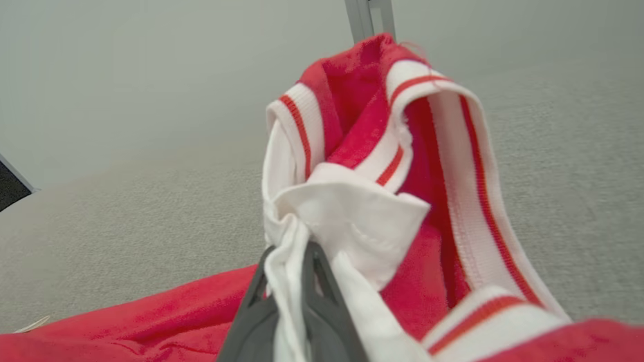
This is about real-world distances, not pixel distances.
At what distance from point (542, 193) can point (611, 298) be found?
0.216 ft

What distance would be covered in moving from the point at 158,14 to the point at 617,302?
0.665 meters

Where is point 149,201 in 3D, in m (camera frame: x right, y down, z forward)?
(-0.168, 0.020, 0.317)

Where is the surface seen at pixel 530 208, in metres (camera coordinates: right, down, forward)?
(0.109, 0.015, 0.190)

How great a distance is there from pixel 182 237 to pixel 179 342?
0.342 feet

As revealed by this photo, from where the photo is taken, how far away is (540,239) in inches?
6.82

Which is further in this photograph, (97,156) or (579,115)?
(97,156)

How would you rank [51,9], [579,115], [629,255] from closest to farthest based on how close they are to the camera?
[629,255], [579,115], [51,9]

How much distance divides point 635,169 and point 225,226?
0.804 feet

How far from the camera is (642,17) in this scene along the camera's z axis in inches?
20.48

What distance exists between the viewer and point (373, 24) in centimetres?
56.8

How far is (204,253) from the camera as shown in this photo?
0.227 m

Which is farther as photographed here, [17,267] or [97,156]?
[97,156]

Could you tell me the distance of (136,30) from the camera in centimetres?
58.1

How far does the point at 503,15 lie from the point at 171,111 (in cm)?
60.3

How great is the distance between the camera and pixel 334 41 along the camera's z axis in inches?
22.64

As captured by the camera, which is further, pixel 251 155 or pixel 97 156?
pixel 97 156

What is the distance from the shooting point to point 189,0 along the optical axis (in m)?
0.545

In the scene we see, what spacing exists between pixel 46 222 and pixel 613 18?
31.75 inches

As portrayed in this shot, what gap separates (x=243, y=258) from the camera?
0.213 m

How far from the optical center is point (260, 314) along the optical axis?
71 millimetres

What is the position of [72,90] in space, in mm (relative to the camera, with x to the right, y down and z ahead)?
(-522, -191, 669)

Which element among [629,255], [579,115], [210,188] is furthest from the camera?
[210,188]
